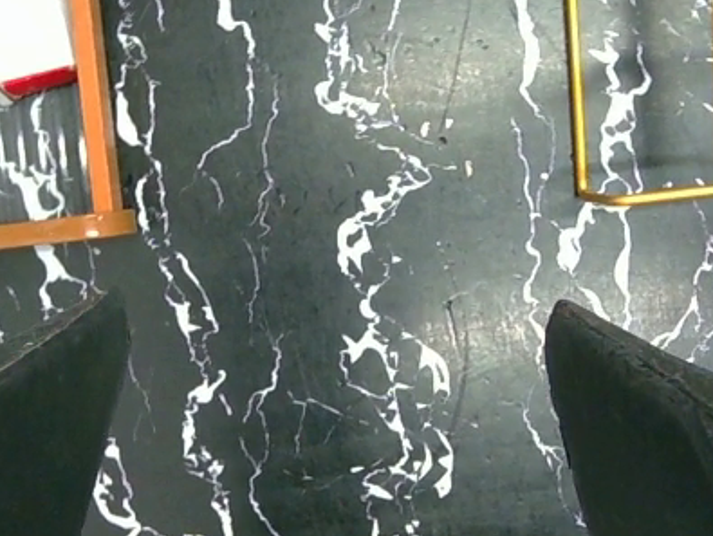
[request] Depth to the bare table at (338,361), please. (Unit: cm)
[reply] That's 35.6 centimeters.
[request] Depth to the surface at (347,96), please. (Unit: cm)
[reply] That's 33.7 centimeters.
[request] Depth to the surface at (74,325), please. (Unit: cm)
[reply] That's 12.2 centimeters.
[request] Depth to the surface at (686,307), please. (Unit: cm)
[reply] That's 35.4 centimeters.
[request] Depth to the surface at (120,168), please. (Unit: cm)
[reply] That's 34.1 centimeters.
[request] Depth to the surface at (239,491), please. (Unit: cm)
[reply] That's 36.6 centimeters.
